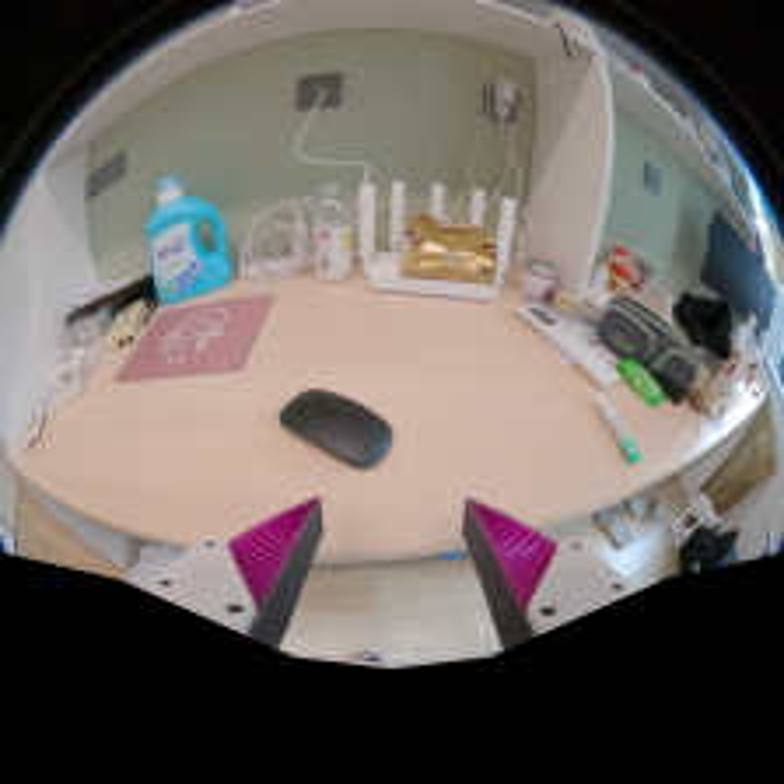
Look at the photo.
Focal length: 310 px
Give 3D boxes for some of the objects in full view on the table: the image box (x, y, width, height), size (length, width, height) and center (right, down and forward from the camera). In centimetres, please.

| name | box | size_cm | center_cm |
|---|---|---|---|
| black computer mouse | [280, 388, 112, 81] | [10.4, 5.2, 2.1] | [-5.2, 3.3, 28.2] |

